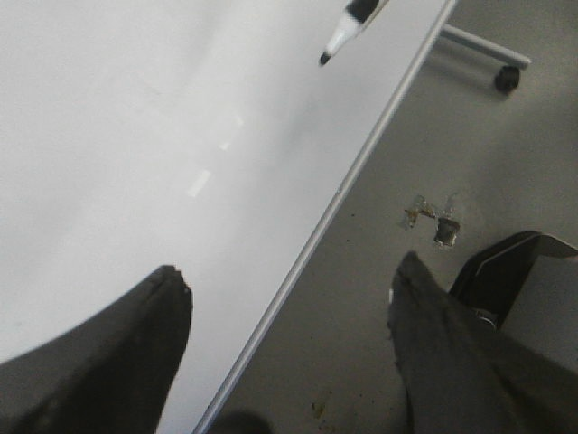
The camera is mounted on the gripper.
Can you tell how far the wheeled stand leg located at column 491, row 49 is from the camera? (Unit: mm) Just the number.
1094
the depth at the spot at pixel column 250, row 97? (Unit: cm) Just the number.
37.0
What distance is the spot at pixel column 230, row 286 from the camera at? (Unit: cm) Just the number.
42.1
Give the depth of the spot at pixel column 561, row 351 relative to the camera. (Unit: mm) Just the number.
670
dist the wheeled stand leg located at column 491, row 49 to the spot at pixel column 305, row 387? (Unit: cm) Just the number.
93.4
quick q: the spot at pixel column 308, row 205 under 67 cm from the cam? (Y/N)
Y
